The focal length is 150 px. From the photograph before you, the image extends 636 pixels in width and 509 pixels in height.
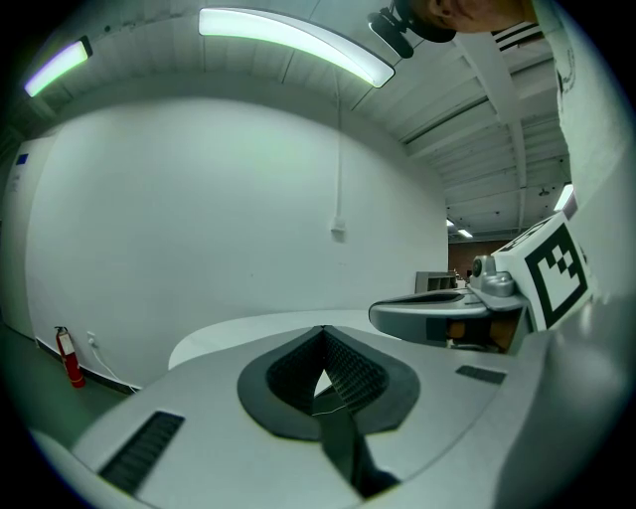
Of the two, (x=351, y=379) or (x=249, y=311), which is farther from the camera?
(x=249, y=311)

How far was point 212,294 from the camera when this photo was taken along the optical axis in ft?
2.20

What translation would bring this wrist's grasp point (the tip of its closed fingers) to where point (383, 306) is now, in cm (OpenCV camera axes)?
(4.9, -0.6, 1.6)

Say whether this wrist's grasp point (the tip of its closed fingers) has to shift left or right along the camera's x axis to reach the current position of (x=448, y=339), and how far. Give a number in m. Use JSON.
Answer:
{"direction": "right", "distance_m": 0.085}

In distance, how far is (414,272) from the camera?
134.8 centimetres

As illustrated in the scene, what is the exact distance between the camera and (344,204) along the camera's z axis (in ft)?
3.30

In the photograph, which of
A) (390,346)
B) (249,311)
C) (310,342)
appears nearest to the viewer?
(390,346)

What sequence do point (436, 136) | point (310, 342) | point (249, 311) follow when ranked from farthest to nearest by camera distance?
point (436, 136) → point (249, 311) → point (310, 342)

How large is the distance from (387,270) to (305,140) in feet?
3.83

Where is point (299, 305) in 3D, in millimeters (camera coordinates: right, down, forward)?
(-120, 309, 866)

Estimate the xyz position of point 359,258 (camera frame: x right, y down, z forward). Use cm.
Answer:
(28.3, 3.5, 105.2)

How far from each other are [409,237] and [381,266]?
0.50m

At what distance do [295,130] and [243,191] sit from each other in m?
0.58

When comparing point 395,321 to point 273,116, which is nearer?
point 395,321

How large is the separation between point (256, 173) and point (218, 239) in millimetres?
430

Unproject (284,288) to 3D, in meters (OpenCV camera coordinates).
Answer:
(-0.200, 0.199, 0.833)

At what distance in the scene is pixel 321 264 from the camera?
36.59 inches

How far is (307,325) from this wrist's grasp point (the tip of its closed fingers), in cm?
65.2

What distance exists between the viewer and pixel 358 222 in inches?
41.53

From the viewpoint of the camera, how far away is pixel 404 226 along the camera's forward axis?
1288 mm

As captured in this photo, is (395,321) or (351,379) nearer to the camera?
(351,379)

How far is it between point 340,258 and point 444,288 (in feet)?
4.79

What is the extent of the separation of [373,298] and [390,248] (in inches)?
17.47

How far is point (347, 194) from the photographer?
40.21 inches

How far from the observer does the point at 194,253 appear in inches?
25.08

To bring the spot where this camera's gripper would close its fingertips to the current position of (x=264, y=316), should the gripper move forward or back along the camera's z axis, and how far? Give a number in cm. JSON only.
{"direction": "forward", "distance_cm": 62.2}

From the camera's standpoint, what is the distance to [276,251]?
0.82 m
